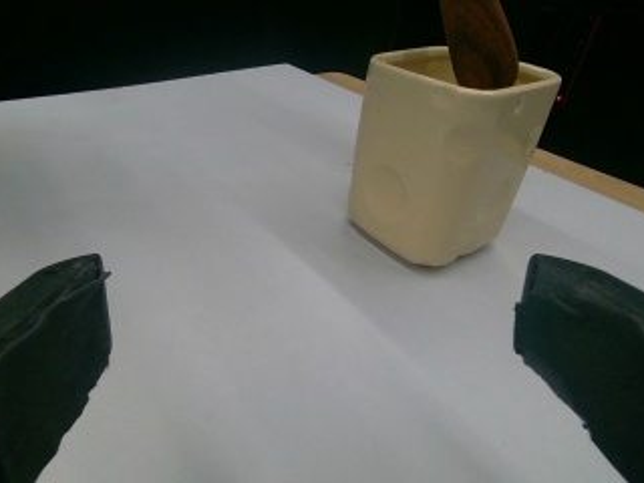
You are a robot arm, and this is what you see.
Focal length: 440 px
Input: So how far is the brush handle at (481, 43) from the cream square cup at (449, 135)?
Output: 0.053 m
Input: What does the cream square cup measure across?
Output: 0.096 m
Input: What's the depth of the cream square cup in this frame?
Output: 0.213 m
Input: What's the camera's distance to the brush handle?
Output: 0.220 m
